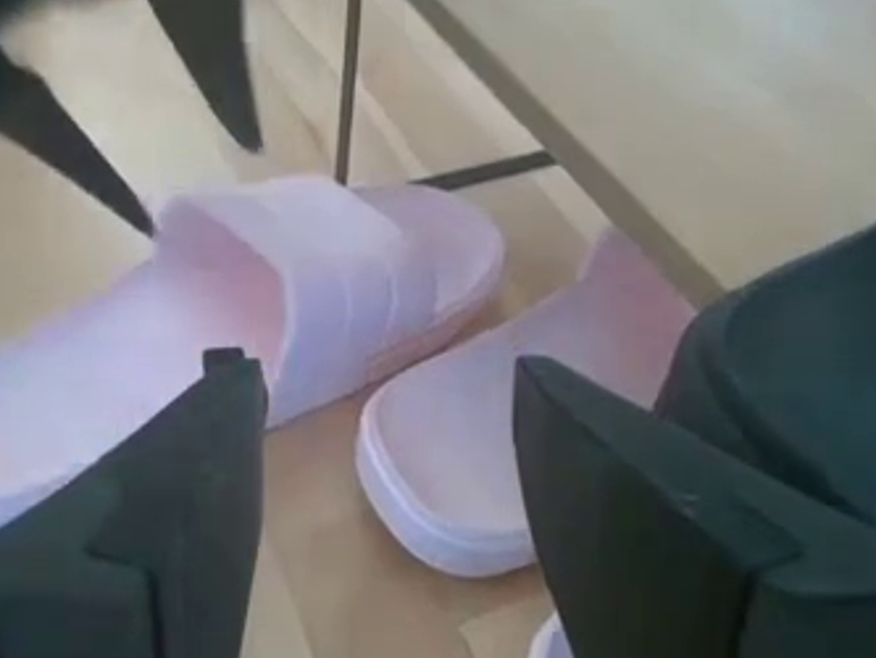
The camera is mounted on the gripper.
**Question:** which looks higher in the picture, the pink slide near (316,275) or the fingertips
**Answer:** the pink slide near (316,275)

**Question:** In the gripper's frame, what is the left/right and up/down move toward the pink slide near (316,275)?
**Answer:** 1.2 cm left, 6.0 cm down

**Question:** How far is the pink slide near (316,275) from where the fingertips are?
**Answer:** about 20.7 cm

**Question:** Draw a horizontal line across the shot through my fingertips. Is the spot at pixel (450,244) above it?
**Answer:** yes

